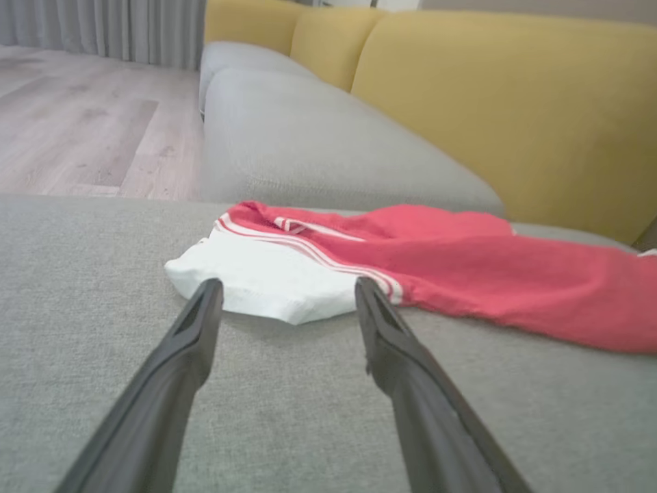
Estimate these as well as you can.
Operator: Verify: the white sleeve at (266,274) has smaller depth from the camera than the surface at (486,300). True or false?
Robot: true
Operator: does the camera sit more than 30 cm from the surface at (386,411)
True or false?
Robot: false
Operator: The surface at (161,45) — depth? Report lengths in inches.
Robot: roughly 111.8 in
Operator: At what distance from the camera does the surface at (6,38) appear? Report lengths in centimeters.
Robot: roughly 238.0 cm
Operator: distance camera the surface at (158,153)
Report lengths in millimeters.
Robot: roughly 1290 mm
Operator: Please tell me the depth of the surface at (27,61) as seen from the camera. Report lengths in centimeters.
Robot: roughly 206.2 cm
